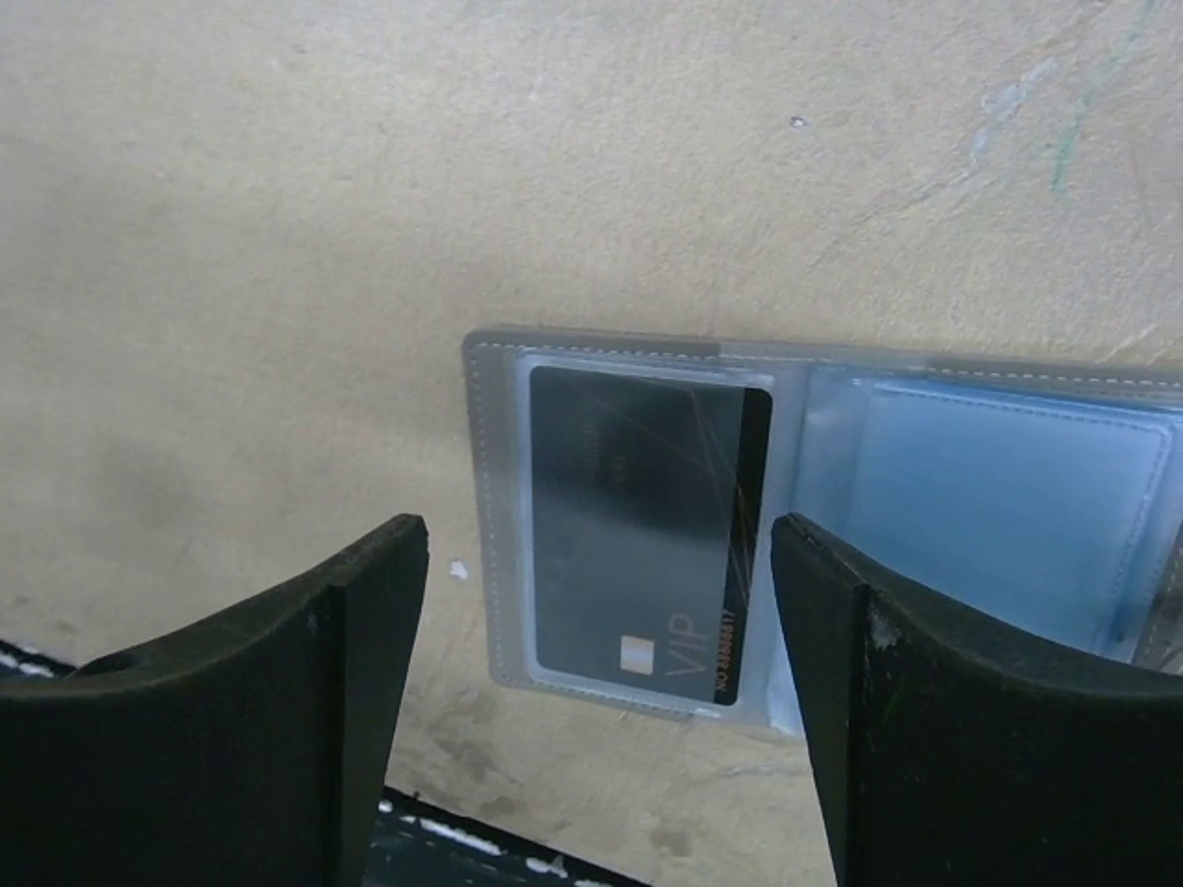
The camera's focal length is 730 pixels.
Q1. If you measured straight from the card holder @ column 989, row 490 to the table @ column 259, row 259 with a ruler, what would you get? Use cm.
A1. Somewhere around 17.7 cm.

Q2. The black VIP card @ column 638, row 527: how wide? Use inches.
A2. 2.1 in wide.

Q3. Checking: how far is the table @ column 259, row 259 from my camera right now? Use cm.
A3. About 18.1 cm from the camera.

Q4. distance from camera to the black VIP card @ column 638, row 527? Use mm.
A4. The black VIP card @ column 638, row 527 sits about 172 mm away.

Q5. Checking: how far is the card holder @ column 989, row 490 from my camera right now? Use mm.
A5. Depth: 145 mm.

